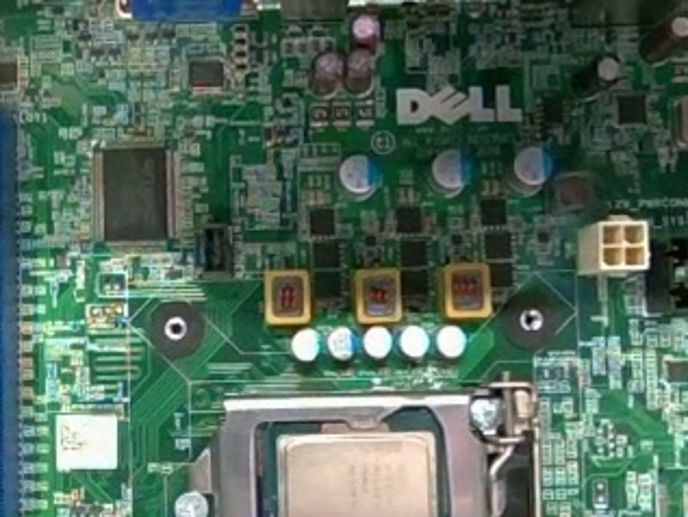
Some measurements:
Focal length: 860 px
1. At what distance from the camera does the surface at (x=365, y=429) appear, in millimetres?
177
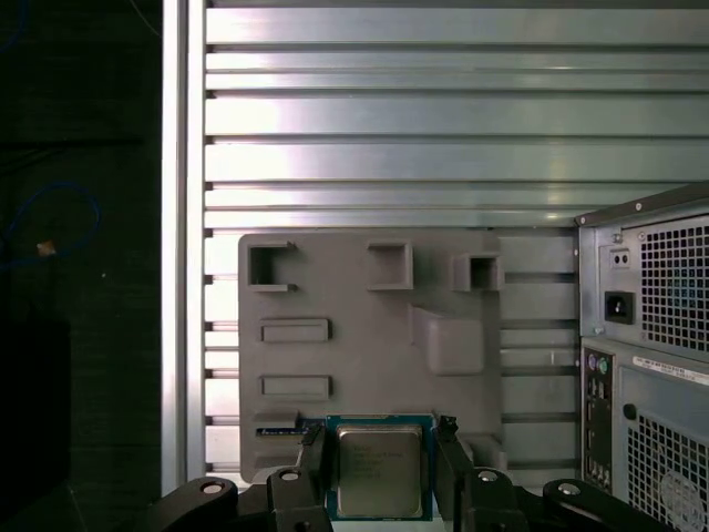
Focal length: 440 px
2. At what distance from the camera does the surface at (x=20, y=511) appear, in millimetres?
1117
